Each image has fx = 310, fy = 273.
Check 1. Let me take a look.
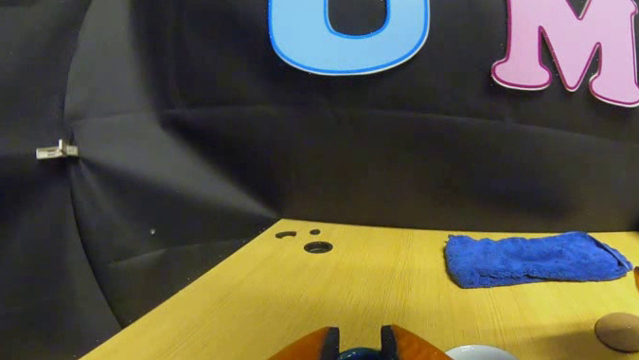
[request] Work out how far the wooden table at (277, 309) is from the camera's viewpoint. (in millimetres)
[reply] Approximately 375 millimetres
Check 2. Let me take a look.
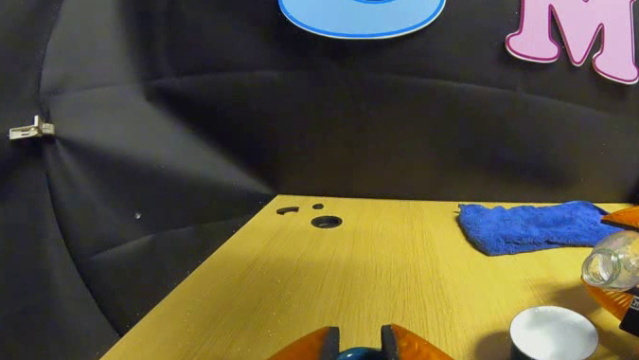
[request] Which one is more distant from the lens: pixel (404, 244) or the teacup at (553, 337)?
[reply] Pixel (404, 244)
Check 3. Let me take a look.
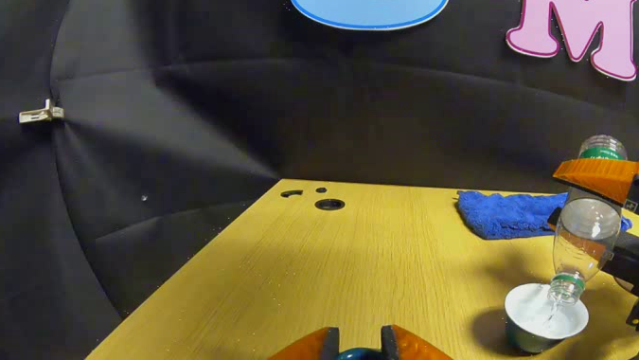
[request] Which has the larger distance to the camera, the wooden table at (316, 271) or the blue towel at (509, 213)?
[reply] The blue towel
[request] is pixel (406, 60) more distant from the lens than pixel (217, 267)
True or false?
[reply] True
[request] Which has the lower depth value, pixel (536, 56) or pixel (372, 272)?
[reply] Pixel (372, 272)
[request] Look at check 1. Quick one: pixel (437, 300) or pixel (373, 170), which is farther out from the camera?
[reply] Pixel (373, 170)
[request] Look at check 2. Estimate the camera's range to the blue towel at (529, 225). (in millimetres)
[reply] Approximately 411 millimetres
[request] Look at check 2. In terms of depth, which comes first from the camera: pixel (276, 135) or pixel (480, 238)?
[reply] Pixel (480, 238)
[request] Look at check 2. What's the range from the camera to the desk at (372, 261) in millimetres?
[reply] Approximately 401 millimetres
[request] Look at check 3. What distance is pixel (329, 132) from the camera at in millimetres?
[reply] Approximately 581 millimetres
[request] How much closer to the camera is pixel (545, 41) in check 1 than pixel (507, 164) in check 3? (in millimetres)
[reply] 174 millimetres
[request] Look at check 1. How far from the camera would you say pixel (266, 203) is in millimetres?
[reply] Approximately 673 millimetres
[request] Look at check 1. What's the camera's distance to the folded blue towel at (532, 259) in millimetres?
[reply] Approximately 398 millimetres
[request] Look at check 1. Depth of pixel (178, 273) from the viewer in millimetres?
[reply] Approximately 655 millimetres
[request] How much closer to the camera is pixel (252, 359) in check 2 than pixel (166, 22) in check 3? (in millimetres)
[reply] 268 millimetres
